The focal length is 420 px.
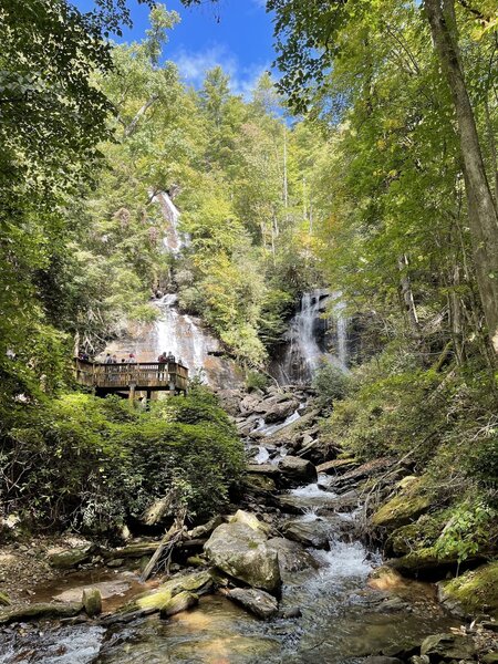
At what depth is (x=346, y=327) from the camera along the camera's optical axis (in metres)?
24.1

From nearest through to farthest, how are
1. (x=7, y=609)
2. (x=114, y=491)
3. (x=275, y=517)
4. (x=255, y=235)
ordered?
(x=7, y=609) → (x=114, y=491) → (x=275, y=517) → (x=255, y=235)

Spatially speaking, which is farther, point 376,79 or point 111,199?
point 111,199

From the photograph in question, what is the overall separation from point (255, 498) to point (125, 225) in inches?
811

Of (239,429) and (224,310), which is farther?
(224,310)

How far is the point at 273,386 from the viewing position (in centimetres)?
2570

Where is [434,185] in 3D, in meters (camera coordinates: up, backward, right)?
(2.11, -6.01, 2.66)

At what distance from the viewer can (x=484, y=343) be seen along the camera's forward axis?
5898mm

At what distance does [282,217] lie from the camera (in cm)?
3600

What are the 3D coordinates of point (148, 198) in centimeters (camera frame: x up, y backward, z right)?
(976, -3059, -733)

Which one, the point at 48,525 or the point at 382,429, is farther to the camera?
the point at 382,429

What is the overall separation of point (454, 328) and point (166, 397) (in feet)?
25.5

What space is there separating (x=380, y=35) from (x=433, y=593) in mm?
11309

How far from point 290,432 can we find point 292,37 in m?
14.1

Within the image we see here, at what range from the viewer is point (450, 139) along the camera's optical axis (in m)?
5.57

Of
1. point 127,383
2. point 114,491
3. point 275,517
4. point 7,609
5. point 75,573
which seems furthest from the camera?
point 127,383

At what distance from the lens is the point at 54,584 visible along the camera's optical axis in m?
5.85

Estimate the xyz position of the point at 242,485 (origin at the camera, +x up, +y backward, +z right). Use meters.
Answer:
(-3.82, -10.43, -0.15)

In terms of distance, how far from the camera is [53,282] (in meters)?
16.5

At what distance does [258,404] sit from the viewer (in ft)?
72.1

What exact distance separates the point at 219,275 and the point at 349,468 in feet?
64.0

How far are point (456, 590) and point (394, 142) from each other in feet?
21.4

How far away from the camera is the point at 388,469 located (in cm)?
909
